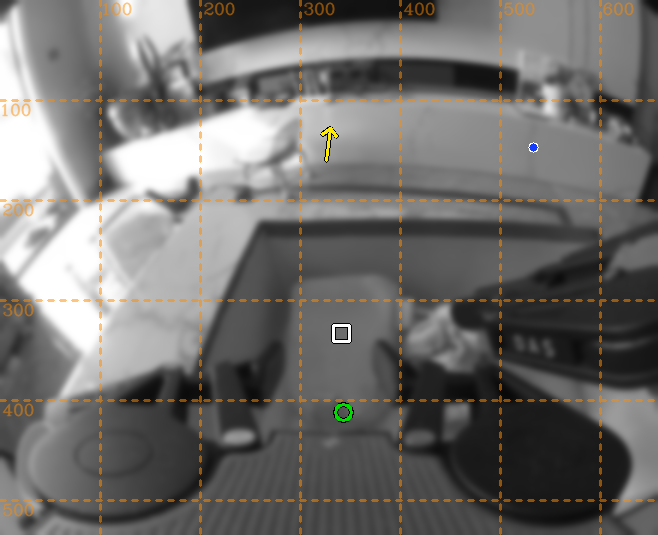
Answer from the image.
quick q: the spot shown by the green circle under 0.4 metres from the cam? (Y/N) Y
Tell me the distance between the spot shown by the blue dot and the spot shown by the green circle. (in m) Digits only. 1.397
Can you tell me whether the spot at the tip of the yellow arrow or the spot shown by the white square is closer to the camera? spot shown by the white square
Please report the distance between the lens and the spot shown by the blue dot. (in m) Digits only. 1.052
